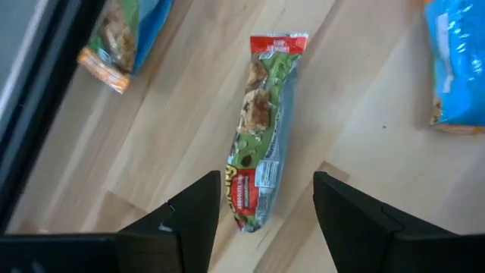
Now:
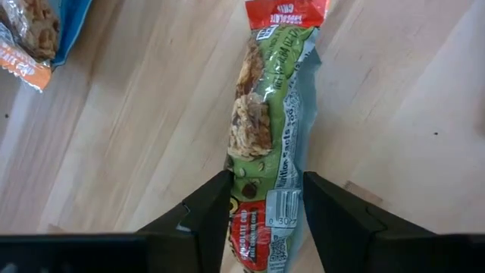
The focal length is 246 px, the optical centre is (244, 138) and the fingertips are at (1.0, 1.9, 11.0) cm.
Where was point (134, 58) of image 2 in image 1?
[178, 72]
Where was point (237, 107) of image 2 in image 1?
[247, 98]
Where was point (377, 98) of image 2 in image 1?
[340, 103]
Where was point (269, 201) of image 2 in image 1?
[258, 168]
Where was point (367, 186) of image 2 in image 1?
[337, 164]
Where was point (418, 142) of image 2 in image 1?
[372, 133]
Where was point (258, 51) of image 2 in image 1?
[261, 65]
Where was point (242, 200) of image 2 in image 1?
[240, 168]
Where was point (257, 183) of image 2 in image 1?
[253, 153]
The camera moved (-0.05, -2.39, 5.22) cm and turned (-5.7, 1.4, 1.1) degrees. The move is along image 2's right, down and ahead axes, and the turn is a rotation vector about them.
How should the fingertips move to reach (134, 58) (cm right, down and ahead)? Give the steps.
Match in image 1: (178, 72)
Lens distortion: small
Without the rotation = (178, 72) rotated by (5.7, -1.4, -1.1) degrees = (168, 46)
Shift in x = 168 - 134 = 34 px
Pixels from centre = 168 - 244 = -76 px
Depth = (focal length · move right - pixels from centre · move ahead) / shift = (246 · (-0.05) - (-76) · 5.22) / 34 = (-12.3 - (-396.72)) / 34 = 384.42 / 34 = 11.3 cm
Right of the camera = (x - centre x) · depth / focal length = (134 - 244) · 11.3 / 246 = -5.1 cm
Down from the camera = (y - centre y) · depth / focal length = (58 - 138) · 11.3 / 246 = -3.7 cm
Offset = (right, down, depth) - fingertips = (-5.1, -3.7, 11.3) - (1.0, 1.9, 11.0) = (-6.1, -5.6, 0.3) cm
Would closing now pinch that exact spot? no
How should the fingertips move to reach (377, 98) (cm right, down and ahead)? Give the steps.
Match in image 1: (340, 103)
Lens distortion: small
Without the rotation = (340, 103) rotated by (5.7, -1.4, -1.1) degrees = (334, 76)
Shift in x = 334 - 377 = -43 px
Pixels from centre = 334 - 244 = 90 px
Depth = (focal length · move right - pixels from centre · move ahead) / shift = (246 · (-0.05) - 90 · 5.22) / (-43) = (-12.3 - 469.8) / (-43) = -482.1 / (-43) = 11.2 cm
Right of the camera = (x - centre x) · depth / focal length = (377 - 244) · 11.2 / 246 = 6.1 cm
Down from the camera = (y - centre y) · depth / focal length = (98 - 138) · 11.2 / 246 = -1.8 cm
Offset = (right, down, depth) - fingertips = (6.1, -1.8, 11.2) - (1.0, 1.9, 11.0) = (5.1, -3.7, 0.2) cm
Would closing now pinch that exact spot? no
